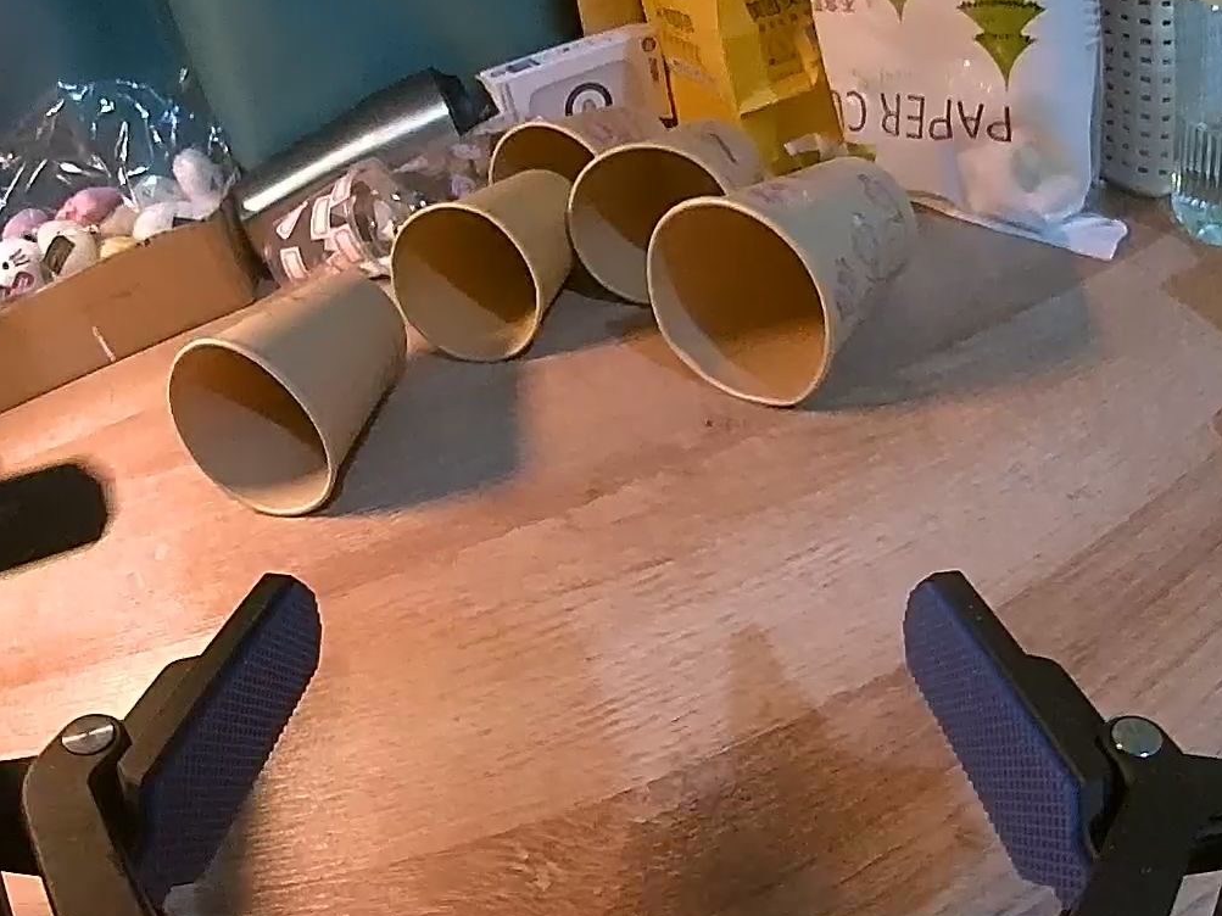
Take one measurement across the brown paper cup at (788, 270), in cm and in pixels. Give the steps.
Real size: about 6.3 cm
Opposite edges: (691, 201), (859, 320)
Apparent size = sqrt((859 - 691)^2 + (320 - 201)^2) = 206 px
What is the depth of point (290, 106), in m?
0.45
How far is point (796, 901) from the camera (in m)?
0.12
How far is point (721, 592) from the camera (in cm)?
19.2
